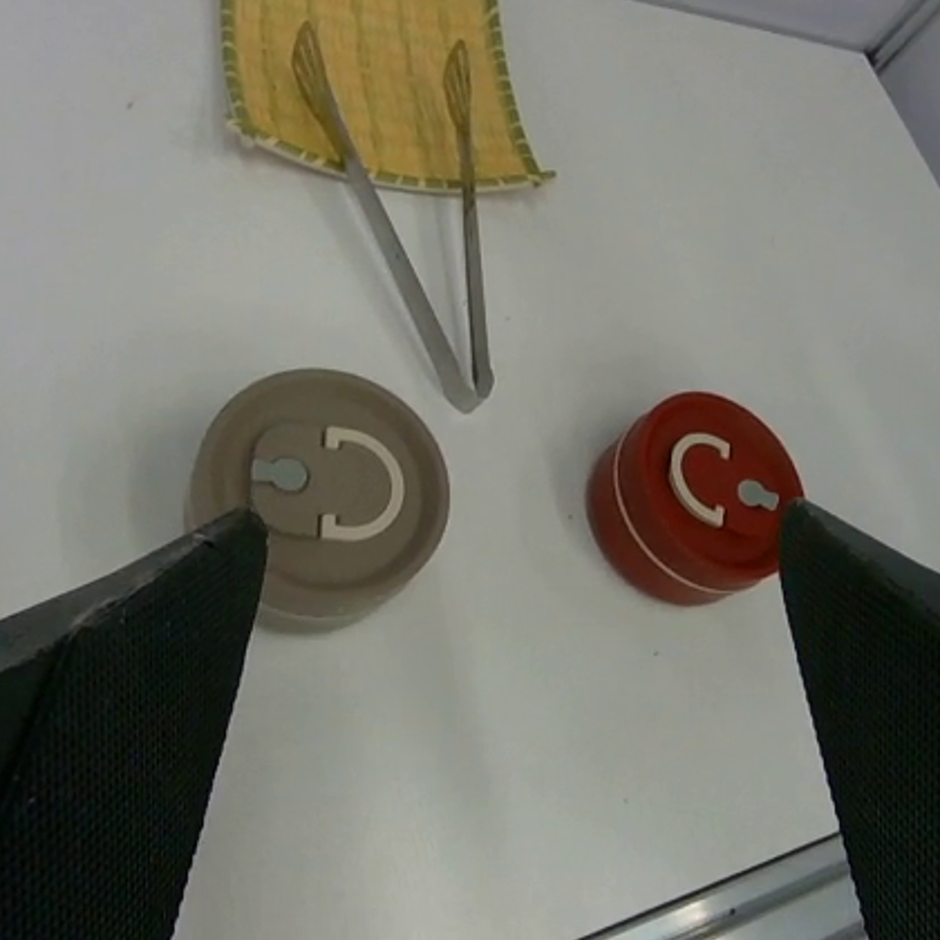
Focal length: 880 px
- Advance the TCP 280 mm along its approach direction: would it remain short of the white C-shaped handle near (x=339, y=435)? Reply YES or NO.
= NO
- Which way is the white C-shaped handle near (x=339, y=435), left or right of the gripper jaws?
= left
